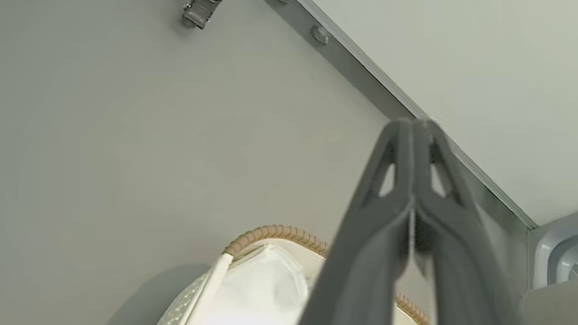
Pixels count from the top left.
farther item, point [45, 274] vs point [231, 105]: Point [231, 105].
point [269, 55] observed depth: 81.3cm.
nearer to lens (point [47, 298] / point [325, 156]): Point [47, 298].
foreground pick, point [426, 108] vs point [97, 121]: Point [97, 121].
straight-line distance point [97, 121] to point [325, 156]: 33.1cm.
